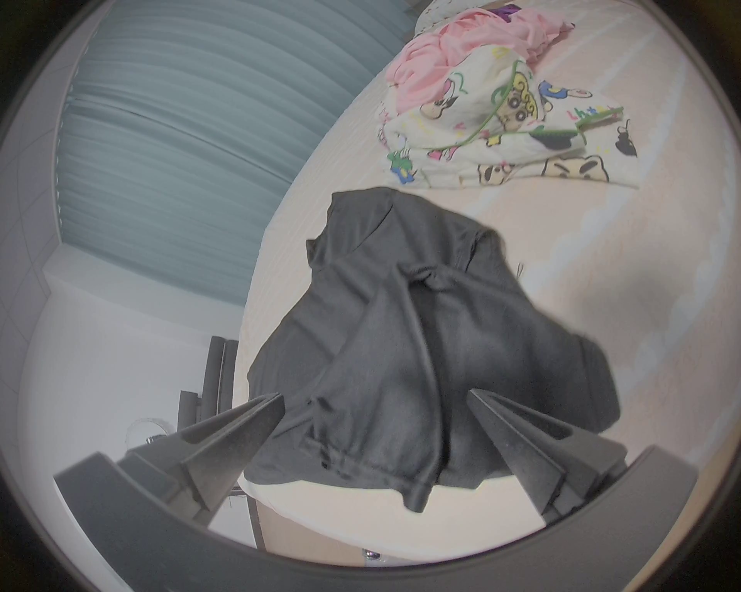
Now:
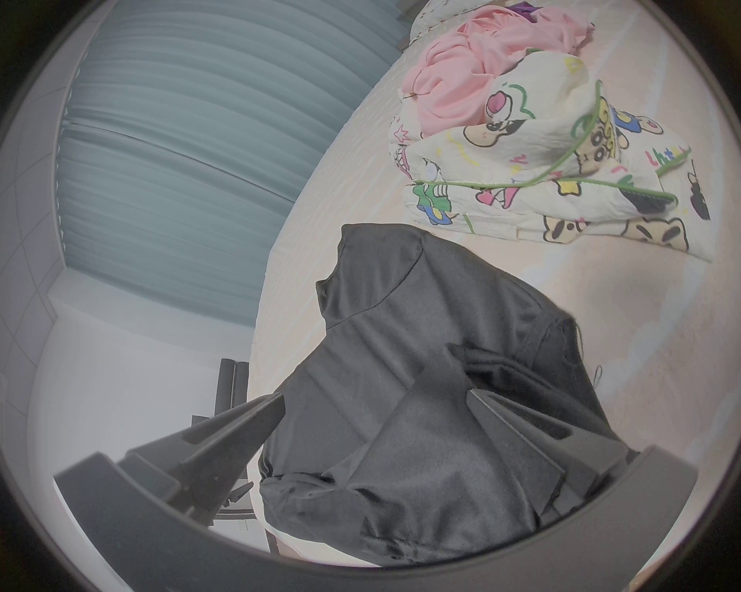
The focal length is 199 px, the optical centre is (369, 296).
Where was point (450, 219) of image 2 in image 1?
[412, 175]
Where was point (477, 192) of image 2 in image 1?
[429, 151]
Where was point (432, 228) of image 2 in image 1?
[402, 187]
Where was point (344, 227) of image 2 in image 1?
[333, 194]
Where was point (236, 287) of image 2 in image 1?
[230, 265]
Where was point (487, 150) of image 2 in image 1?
[437, 121]
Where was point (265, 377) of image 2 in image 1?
[254, 339]
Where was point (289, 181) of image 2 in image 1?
[286, 162]
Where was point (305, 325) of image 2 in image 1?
[293, 284]
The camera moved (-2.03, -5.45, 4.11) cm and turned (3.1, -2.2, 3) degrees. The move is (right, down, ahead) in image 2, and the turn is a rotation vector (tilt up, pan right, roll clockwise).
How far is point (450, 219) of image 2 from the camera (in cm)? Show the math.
In image 1: (412, 175)
Lens distortion: too large to triangulate
Depth by eye ≈ 15.0 cm
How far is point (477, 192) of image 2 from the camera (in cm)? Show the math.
In image 1: (429, 151)
Lens distortion: too large to triangulate
Depth by eye ≈ 11.7 cm
